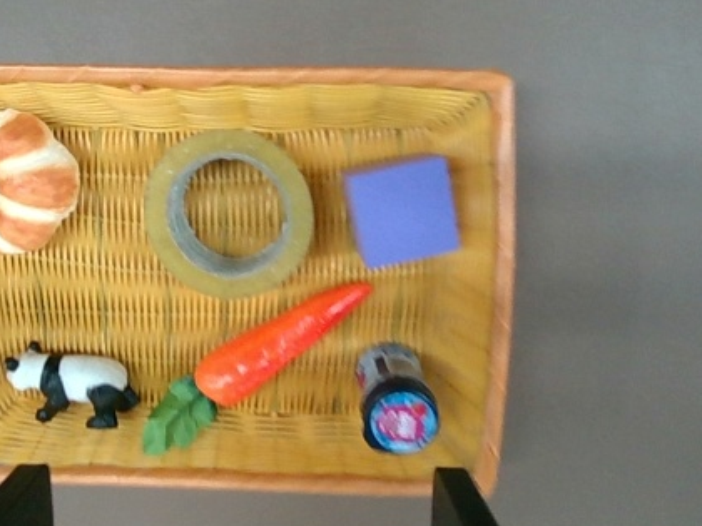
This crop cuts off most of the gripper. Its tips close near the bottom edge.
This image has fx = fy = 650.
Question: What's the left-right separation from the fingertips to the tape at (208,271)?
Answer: 4.0 centimeters to the left.

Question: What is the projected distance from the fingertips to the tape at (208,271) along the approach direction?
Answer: 27.2 centimeters.

